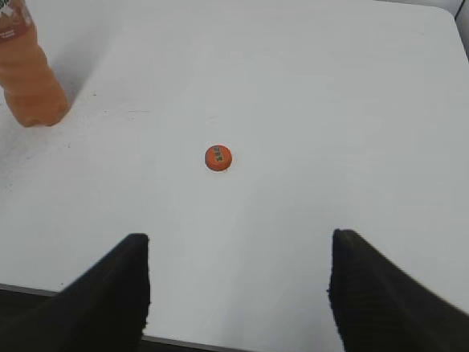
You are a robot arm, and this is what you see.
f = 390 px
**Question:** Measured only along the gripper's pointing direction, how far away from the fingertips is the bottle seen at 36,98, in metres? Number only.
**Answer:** 0.329

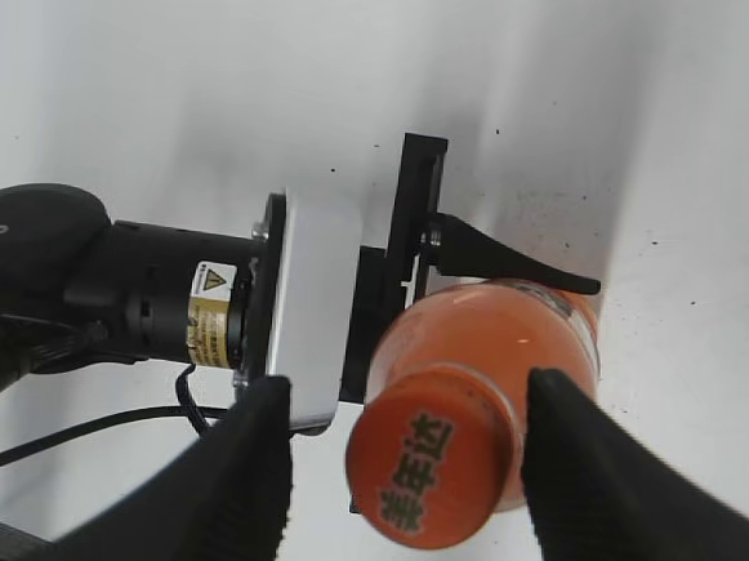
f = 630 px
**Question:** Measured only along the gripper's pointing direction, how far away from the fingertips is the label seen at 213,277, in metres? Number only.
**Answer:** 0.122

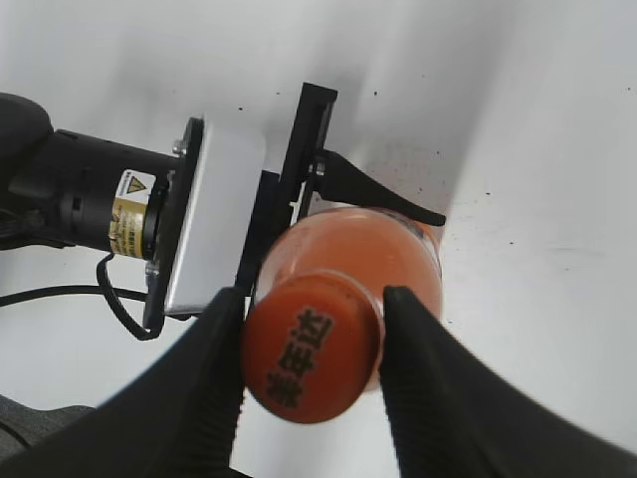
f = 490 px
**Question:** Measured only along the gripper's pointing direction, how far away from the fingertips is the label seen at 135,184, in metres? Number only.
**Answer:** 0.114

